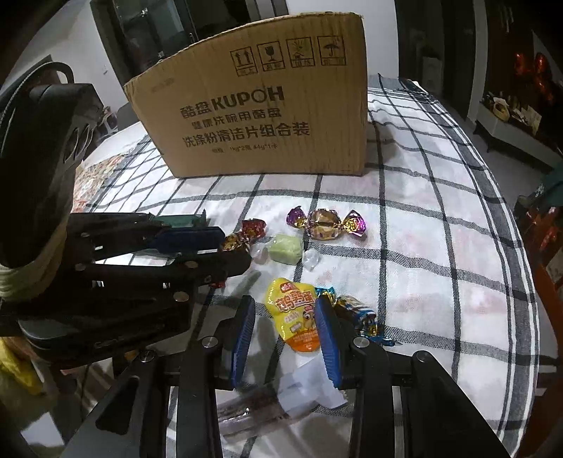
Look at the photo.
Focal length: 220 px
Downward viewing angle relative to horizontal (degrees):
51
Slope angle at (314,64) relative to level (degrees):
89
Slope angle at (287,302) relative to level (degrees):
6
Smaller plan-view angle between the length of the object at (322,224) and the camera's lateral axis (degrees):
12
